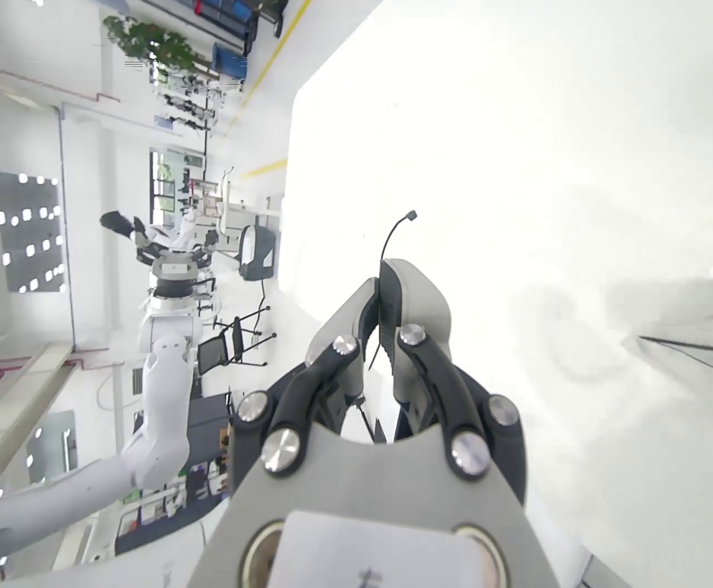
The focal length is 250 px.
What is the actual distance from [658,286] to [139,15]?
573.9 cm

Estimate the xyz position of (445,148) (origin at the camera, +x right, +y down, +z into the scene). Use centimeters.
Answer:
(8.3, -15.5, 30.2)

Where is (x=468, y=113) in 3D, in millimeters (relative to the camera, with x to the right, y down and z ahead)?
(102, -182, 279)

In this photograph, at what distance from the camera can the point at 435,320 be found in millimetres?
100

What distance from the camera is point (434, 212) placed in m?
0.314

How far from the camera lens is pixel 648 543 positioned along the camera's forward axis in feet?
0.534

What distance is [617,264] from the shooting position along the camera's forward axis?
0.181 meters

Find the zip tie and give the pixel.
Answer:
(390, 236)

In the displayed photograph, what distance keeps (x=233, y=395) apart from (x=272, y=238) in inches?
123.17

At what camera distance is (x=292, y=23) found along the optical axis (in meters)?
2.608

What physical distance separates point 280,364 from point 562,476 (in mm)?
2957

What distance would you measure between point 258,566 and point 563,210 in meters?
0.263

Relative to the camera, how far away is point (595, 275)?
0.624 ft

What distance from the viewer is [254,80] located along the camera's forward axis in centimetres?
369.6

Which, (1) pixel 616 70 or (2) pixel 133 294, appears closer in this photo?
(1) pixel 616 70

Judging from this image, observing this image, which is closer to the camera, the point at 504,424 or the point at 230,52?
the point at 504,424

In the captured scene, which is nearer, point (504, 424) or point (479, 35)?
point (504, 424)

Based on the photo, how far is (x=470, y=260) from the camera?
0.273 metres
